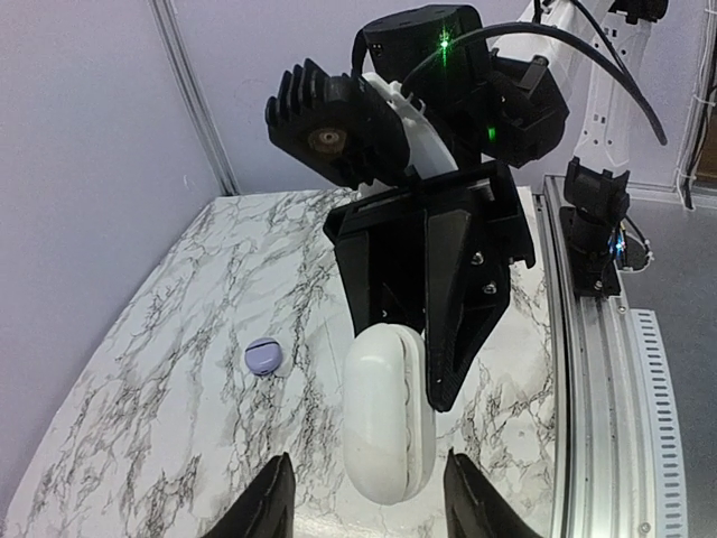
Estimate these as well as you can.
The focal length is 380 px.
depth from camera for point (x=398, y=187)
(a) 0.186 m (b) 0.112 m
a
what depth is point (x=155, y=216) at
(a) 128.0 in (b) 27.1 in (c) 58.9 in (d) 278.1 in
b
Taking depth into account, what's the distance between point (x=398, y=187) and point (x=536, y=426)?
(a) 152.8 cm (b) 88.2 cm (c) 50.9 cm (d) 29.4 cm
d
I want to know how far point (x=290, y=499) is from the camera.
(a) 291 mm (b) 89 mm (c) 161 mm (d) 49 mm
b
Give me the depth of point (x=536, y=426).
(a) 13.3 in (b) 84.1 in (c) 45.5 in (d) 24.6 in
a
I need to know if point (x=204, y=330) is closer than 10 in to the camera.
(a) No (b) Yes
a
